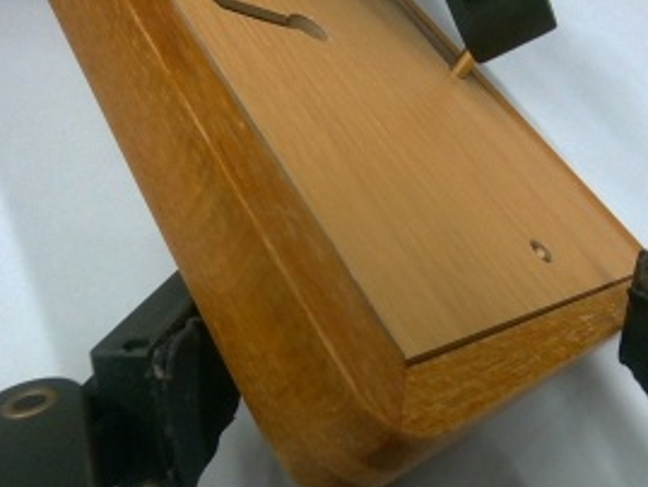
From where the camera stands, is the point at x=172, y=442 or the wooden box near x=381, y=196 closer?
Closer: the point at x=172, y=442
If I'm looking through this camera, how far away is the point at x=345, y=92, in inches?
Maybe 4.0 in.
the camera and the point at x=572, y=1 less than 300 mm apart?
yes
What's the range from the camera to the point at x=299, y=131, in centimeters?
8.6 cm.
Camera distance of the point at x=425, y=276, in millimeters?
The depth is 79 mm.
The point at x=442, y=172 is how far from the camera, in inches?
Roughly 4.1 in.
